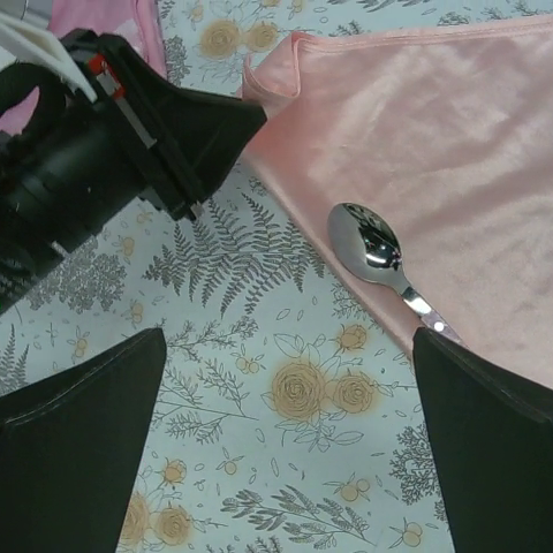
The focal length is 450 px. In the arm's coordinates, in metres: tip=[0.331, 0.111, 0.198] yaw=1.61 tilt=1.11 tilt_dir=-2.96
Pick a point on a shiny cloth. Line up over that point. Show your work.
Shiny cloth: pixel (500, 141)
Spot straight below the gripper: (364, 361)
Offset right in the image ~ 0.103 m
Offset up in the image ~ 0.152 m
Image right, in the arm's axes = (cos(yaw), sin(yaw)) = (cos(1.61), sin(1.61)) = (-0.039, 0.999)
Image up, in the arm's axes = (-sin(yaw), cos(yaw)) = (-0.999, -0.039)
Move = offset right * image right + offset up * image up = 0.103 * (-0.039, 0.999) + 0.152 * (-0.999, -0.039) = (-0.156, 0.097) m
Target = tip + move = (0.331, 0.111) + (-0.156, 0.097) = (0.175, 0.208) m
Length of the move = sqrt((-0.156)**2 + 0.097**2) = 0.184 m
Lined up before the move (within 0.02 m)? 0.184 >= 0.02, so no
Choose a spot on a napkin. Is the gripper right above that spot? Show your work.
Napkin: pixel (131, 20)
Spot straight below the gripper: (364, 361)
Offset right in the image ~ -0.202 m
Offset up in the image ~ 0.315 m
Image right, in the arm's axes = (cos(yaw), sin(yaw)) = (cos(1.61), sin(1.61)) = (-0.039, 0.999)
Image up, in the arm's axes = (-sin(yaw), cos(yaw)) = (-0.999, -0.039)
Move = offset right * image right + offset up * image up = -0.202 * (-0.039, 0.999) + 0.315 * (-0.999, -0.039) = (-0.307, -0.214) m
Target = tip + move = (0.331, 0.111) + (-0.307, -0.214) = (0.024, -0.103) m
Length of the move = sqrt((-0.307)**2 + (-0.214)**2) = 0.374 m
Lined up (within 0.02 m)? 0.374 >= 0.02, so no
